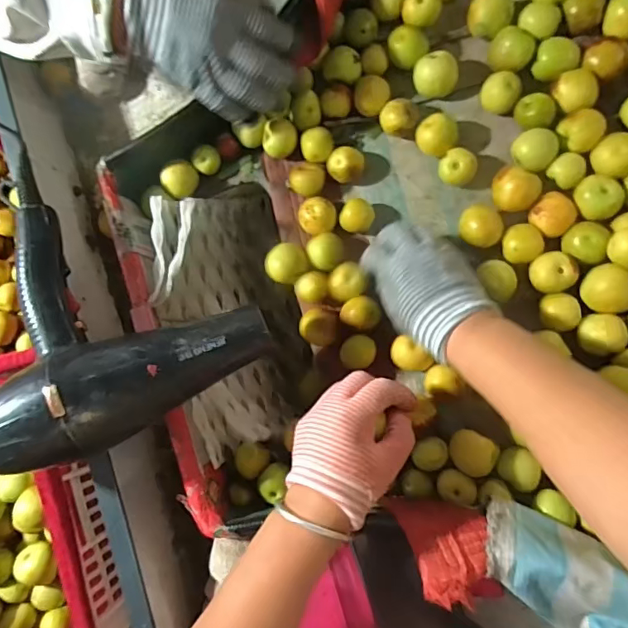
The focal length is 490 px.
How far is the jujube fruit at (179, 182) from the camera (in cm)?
51.7
